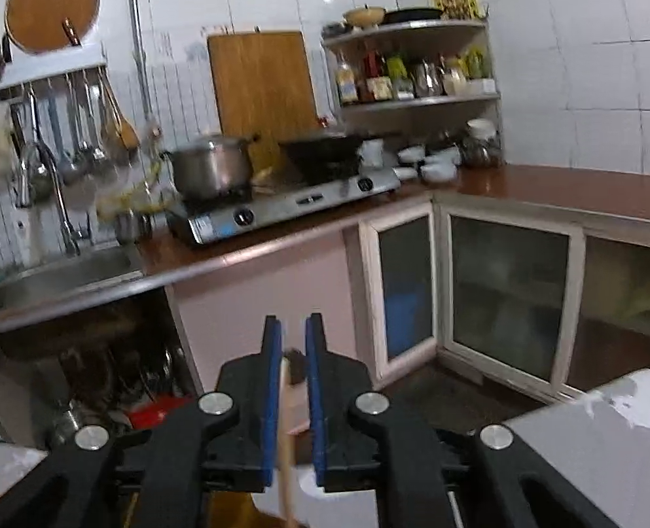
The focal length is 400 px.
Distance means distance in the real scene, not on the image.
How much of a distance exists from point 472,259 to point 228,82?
110.4cm

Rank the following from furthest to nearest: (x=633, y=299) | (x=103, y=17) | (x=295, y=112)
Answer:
(x=295, y=112)
(x=103, y=17)
(x=633, y=299)

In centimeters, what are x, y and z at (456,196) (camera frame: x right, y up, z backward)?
(42.8, 21.0, -124.7)

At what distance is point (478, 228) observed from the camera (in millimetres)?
1231

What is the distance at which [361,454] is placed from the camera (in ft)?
0.237

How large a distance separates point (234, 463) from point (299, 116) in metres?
1.662

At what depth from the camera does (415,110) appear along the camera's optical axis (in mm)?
1826

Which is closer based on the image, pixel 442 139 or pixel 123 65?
pixel 123 65

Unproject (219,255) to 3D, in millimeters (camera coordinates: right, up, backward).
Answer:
(-258, 19, -969)

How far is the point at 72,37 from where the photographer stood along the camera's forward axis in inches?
40.51

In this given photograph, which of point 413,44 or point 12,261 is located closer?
point 12,261

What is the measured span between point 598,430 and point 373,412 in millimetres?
356

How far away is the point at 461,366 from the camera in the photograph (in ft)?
4.849

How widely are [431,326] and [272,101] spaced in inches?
42.59

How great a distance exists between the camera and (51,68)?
3.230ft

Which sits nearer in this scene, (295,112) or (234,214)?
(234,214)

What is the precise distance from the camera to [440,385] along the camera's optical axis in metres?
1.479

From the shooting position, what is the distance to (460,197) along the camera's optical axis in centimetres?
123.3

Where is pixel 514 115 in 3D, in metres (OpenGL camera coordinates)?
(0.831, 0.612, -1.515)

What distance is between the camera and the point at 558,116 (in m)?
1.347

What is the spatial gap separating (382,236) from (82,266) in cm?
91.6

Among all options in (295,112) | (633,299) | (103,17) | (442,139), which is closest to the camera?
(633,299)

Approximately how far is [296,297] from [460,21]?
1.283 meters
